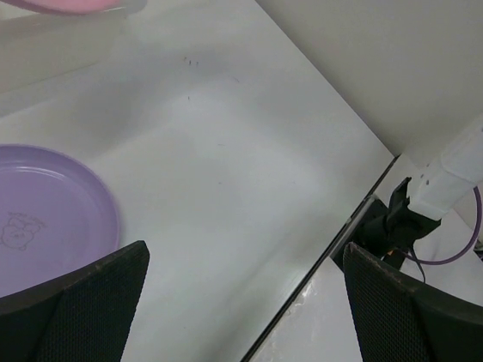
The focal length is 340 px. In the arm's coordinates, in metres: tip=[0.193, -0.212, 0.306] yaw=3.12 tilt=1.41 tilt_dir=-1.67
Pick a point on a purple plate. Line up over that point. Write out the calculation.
Purple plate: pixel (51, 219)
Spot straight below the gripper: (132, 336)
Gap right in the image ~ -0.113 m
Gap up in the image ~ 0.119 m
Image right, in the arm's axes = (cos(yaw), sin(yaw)) = (cos(3.12), sin(3.12)) = (-1.000, 0.022)
Image up, in the arm's axes = (-sin(yaw), cos(yaw)) = (-0.022, -1.000)
Move = gap right * image right + gap up * image up = -0.113 * (-1.000, 0.022) + 0.119 * (-0.022, -1.000) = (0.110, -0.121) m
New position = tip + move = (0.193, -0.212) + (0.110, -0.121) = (0.303, -0.333) m
Distance to move = sqrt(0.110**2 + (-0.121)**2) = 0.164 m
Lined up to begin with (within 0.02 m)? 0.164 >= 0.02, so no
